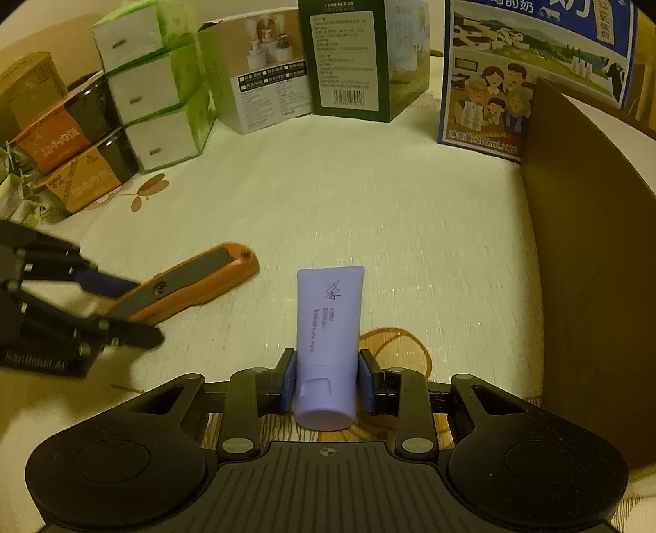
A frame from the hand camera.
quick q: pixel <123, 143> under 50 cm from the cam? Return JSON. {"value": true}
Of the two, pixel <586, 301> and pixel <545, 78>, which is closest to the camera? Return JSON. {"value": "pixel <586, 301>"}
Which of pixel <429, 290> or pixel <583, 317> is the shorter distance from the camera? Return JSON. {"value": "pixel <583, 317>"}
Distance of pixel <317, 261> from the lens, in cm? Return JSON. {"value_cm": 21.9}
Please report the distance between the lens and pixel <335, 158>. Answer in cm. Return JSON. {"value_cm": 32.1}
